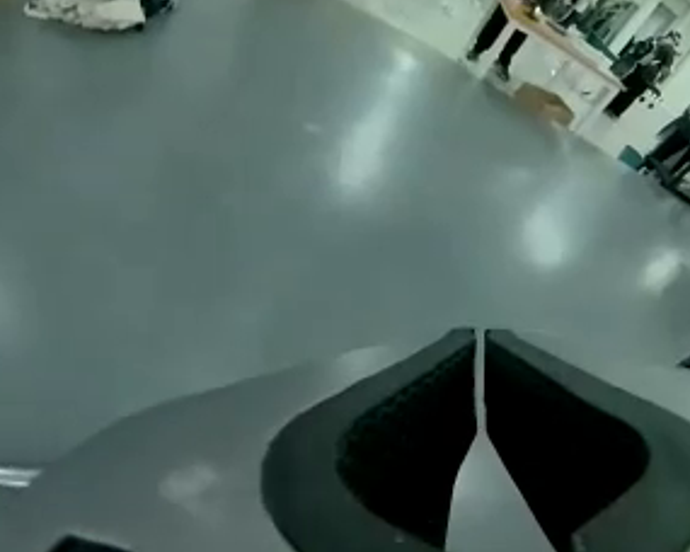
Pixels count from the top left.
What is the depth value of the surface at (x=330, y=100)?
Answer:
approximately 122.8 cm
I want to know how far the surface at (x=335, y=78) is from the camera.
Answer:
approximately 132.9 cm
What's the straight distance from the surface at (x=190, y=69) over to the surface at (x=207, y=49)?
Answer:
approximately 14.9 cm
